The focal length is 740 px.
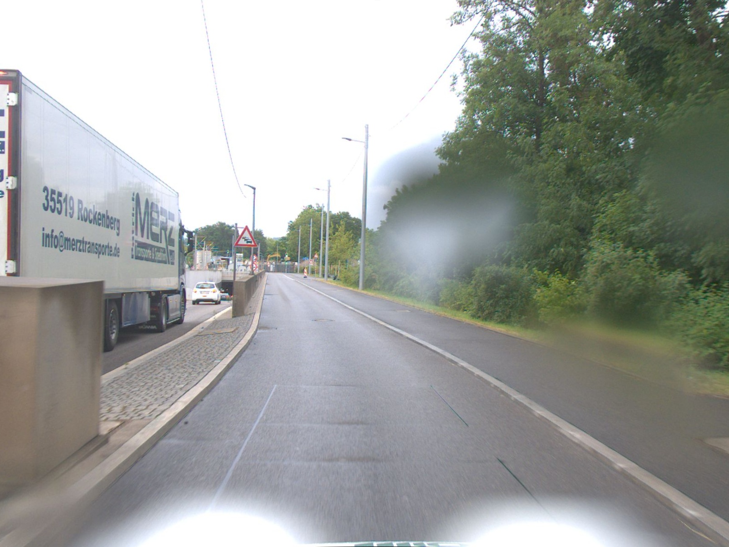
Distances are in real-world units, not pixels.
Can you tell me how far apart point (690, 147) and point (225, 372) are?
1152cm

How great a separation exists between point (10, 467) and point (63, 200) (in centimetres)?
745

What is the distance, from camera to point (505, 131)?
34.9m

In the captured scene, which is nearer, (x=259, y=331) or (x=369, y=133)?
(x=259, y=331)

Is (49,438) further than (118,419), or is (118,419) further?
(118,419)

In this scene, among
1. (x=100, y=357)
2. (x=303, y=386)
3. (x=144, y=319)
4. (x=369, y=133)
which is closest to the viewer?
(x=100, y=357)

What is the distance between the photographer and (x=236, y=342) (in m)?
15.6

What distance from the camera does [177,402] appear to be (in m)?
8.34

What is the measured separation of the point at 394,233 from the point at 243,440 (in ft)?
189

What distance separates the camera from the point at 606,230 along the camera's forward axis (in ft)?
66.5

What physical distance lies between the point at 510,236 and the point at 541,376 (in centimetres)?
1825

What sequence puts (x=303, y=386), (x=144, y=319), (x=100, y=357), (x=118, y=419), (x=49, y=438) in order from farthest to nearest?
(x=144, y=319)
(x=303, y=386)
(x=118, y=419)
(x=100, y=357)
(x=49, y=438)

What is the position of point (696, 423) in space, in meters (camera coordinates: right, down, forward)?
(3.36, 1.44, 7.41)

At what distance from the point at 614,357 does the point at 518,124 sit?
1913 cm

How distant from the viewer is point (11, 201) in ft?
30.9

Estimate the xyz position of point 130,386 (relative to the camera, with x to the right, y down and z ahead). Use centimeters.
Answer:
(-305, 140, 964)

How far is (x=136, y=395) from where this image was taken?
8.87 metres

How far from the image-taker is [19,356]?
4824 mm

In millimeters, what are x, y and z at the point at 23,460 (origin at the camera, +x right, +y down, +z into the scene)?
(-2224, 1160, 4842)

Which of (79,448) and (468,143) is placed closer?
(79,448)

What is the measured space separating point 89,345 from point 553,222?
20.8 meters

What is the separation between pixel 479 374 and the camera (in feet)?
35.9

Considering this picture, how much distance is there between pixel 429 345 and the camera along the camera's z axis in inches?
605
